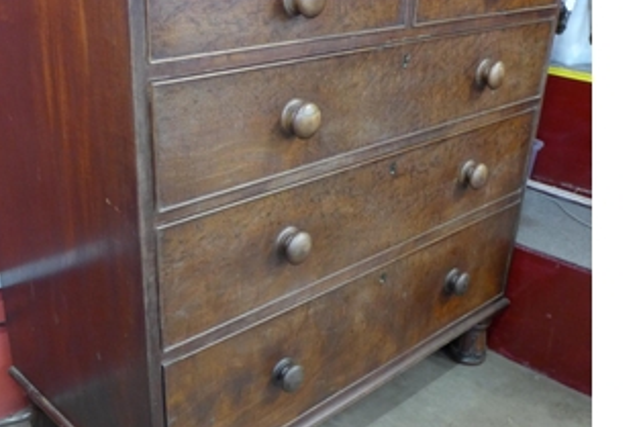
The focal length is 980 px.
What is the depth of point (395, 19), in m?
1.669
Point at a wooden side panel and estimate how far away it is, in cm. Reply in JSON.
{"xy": [64, 170], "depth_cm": 158.8}
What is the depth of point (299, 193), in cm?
165.3
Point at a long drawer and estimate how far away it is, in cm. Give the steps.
Position in the image: (343, 103)
Opposite edges: (156, 148), (548, 50)
Span in pixels = sqrt((548 - 156)**2 + (148 - 50)**2) = 404 px
Actual span ~ 67.2 cm
Depth = focal length * actual span / span in pixels = 980 * 67.2 / 404 = 163.0 cm
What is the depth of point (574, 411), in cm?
225.5
